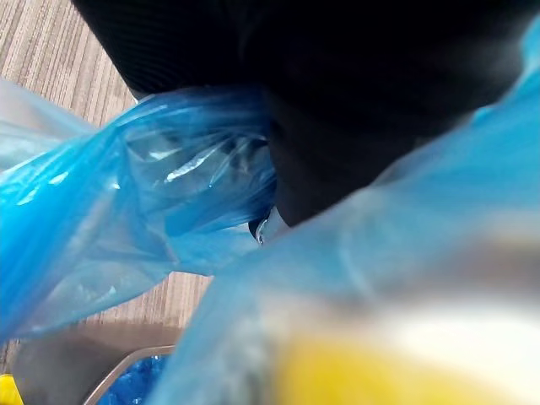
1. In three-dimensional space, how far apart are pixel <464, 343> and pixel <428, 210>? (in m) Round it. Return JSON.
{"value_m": 0.13}
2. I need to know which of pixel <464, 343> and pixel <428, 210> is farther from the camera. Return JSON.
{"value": "pixel <464, 343>"}
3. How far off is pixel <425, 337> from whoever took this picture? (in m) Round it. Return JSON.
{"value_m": 0.17}
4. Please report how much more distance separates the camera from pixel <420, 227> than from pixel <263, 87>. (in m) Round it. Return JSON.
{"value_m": 0.04}
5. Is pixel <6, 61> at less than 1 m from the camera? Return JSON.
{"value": true}
